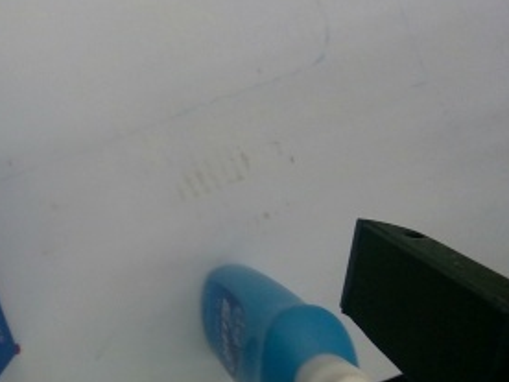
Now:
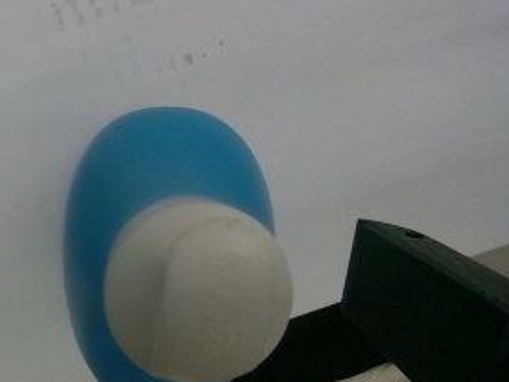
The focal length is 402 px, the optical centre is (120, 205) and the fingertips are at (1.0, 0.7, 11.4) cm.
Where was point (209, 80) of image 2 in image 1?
[280, 227]
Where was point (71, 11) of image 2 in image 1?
[189, 189]
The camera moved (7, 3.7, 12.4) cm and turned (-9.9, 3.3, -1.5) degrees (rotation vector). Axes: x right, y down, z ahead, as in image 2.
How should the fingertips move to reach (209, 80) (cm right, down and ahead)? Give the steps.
In image 1: (280, 227)
Lens distortion: small
With the camera's turn undone = (280, 227) rotated by (9.9, -3.3, 1.5) degrees = (255, 161)
Disparity in y = 161 - 80 = 81 px
Pixels from centre = 161 - 205 = -44 px
Depth = (focal length · move down - pixels from centre · move ahead) / disparity = (402 · 3.7 - (-44) · 12.4) / 81 = (1487.4 - (-545.6)) / 81 = 2033 / 81 = 25.1 cm
Right of the camera = (x - centre x) · depth / focal length = (209 - 120) · 25.1 / 402 = 5.6 cm
Down from the camera = (y - centre y) · depth / focal length = (80 - 205) · 25.1 / 402 = -7.8 cm
Offset = (right, down, depth) - fingertips = (5.6, -7.8, 25.1) - (1.0, 0.7, 11.4) = (4.6, -8.5, 13.7) cm
If I closed now, would that point be between the fingertips? no
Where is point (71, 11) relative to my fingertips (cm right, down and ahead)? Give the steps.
In image 1: (189, 189)
Lens distortion: small
With the camera's turn undone = (189, 189) rotated by (9.9, -3.3, 1.5) degrees = (168, 120)
Disparity in y = 120 - 11 = 109 px
Pixels from centre = 120 - 205 = -85 px
Depth = (focal length · move down - pixels from centre · move ahead) / disparity = (402 · 3.7 - (-85) · 12.4) / 109 = (1487.4 - (-1054)) / 109 = 2541.4 / 109 = 23.3 cm
Right of the camera = (x - centre x) · depth / focal length = (71 - 120) · 23.3 / 402 = -2.8 cm
Down from the camera = (y - centre y) · depth / focal length = (11 - 205) · 23.3 / 402 = -11.2 cm
Offset = (right, down, depth) - fingertips = (-2.8, -11.2, 23.3) - (1.0, 0.7, 11.4) = (-3.8, -11.9, 11.9) cm
If I closed now, would that point be between the fingertips? no
